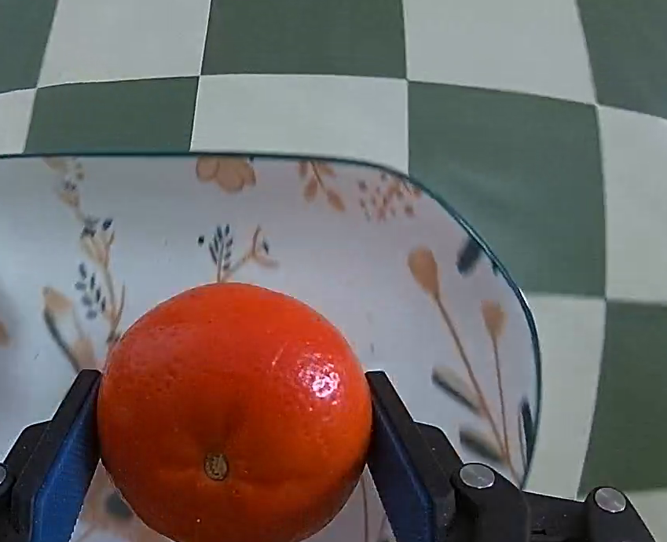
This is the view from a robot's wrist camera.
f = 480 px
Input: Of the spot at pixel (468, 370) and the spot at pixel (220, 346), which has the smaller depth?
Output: spot at pixel (220, 346)
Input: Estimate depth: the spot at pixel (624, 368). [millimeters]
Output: 161
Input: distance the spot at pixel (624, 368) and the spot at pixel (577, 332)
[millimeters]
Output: 28
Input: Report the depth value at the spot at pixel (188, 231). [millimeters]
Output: 157
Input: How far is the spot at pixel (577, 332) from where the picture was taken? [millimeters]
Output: 163
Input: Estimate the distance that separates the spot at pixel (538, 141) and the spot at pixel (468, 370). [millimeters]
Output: 89
